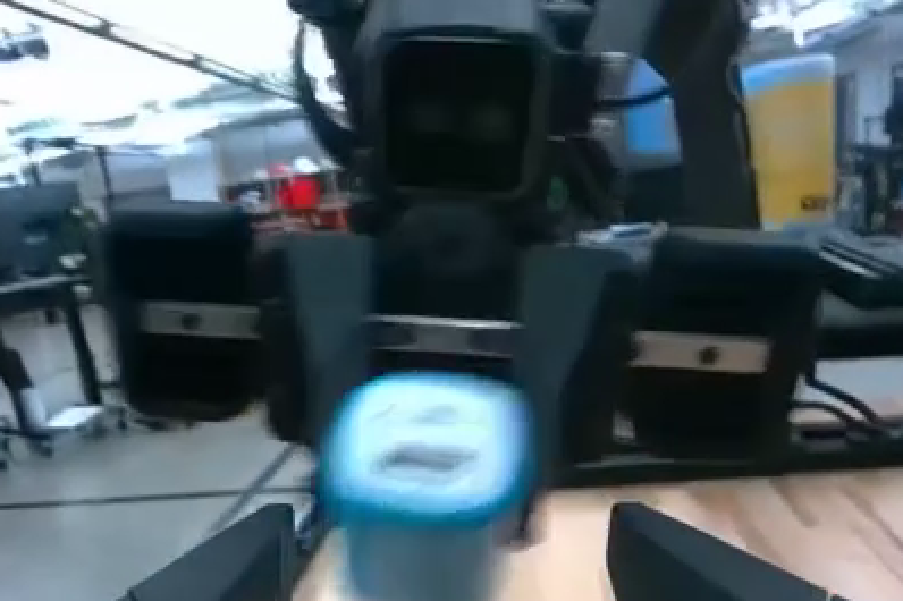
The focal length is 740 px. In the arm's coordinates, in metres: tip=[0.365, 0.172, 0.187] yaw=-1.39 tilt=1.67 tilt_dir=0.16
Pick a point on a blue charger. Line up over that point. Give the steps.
Blue charger: pixel (425, 461)
Spot straight below the gripper: (458, 529)
Error right in the picture ≈ -0.003 m
Error up in the picture ≈ 0.007 m
Picture right, in the arm's axes = (cos(yaw), sin(yaw)) = (cos(-1.39), sin(-1.39)) = (0.180, -0.984)
Picture up, in the arm's axes = (-sin(yaw), cos(yaw)) = (0.984, 0.180)
Move = error right × picture right + error up × picture up = -0.003 × (0.180, -0.984) + 0.007 × (0.984, 0.180) = (0.006, 0.004) m
Goal = tip + move = (0.365, 0.172) + (0.006, 0.004) = (0.371, 0.176) m
Distance to move = √(0.006² + 0.004²) = 0.007 m
Lined up to begin with (within 0.02 m)? 0.007 < 0.02, so yes
